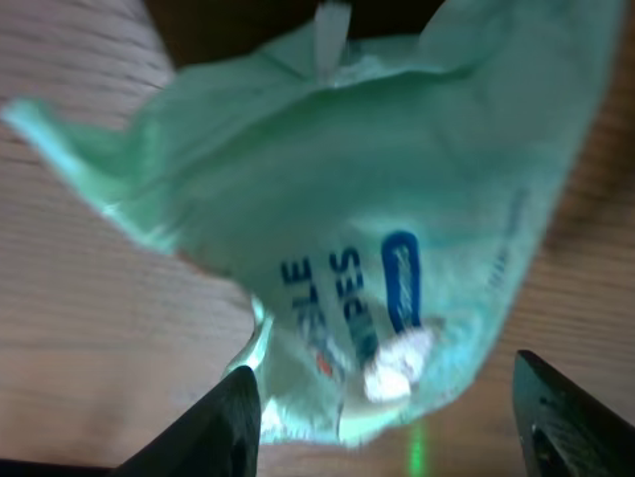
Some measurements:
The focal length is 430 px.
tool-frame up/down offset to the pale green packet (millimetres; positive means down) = -50
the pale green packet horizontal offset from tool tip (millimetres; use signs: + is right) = -5
